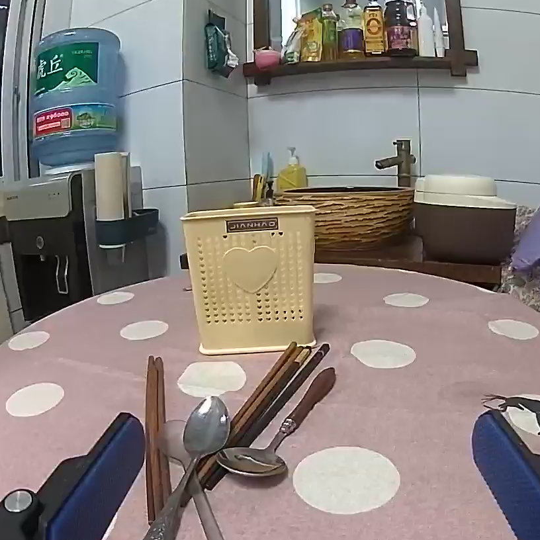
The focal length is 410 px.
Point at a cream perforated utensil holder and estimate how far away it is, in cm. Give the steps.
Pixel: (249, 258)
Edges: (247, 210), (257, 352)
Apparent size = √((257 - 247)² + (352 - 210)²) = 142 px
Real size ≈ 15.6 cm
Distance from the camera = focal length × real size / apparent size = 410 × 15.6 / 142 = 45.0 cm
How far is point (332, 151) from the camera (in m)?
1.28
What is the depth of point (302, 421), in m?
0.32
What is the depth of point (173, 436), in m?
0.30
